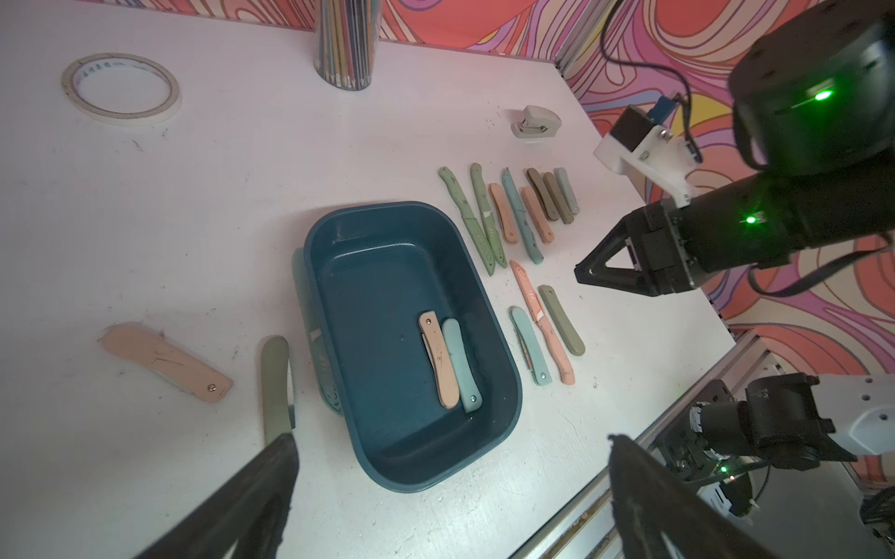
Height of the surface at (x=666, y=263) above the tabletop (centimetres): 20.2
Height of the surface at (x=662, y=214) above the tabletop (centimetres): 21.5
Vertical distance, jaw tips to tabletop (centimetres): 22.8
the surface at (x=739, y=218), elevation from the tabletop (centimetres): 24.3
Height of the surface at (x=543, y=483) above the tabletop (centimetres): 0.0
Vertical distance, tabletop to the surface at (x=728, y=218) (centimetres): 23.8
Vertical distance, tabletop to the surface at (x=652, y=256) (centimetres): 19.6
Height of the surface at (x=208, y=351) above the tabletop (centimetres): 0.0
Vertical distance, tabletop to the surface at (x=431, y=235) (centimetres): 2.2
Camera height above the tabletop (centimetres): 32.9
